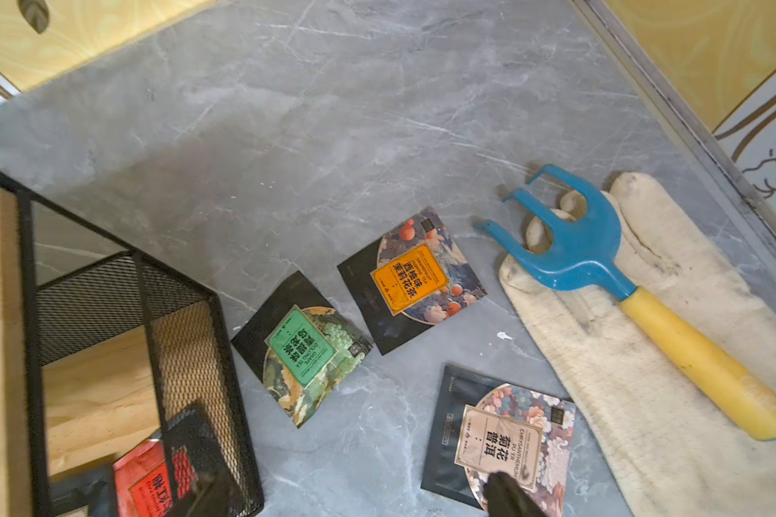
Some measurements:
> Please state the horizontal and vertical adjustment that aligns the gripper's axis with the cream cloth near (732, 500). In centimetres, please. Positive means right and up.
[23.2, -11.5]
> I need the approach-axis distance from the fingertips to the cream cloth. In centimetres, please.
7.8
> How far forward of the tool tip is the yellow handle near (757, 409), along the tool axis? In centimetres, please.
9.1
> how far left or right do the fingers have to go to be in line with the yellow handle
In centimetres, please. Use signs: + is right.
23.3
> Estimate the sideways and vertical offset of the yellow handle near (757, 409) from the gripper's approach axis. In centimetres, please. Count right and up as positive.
[23.3, -5.9]
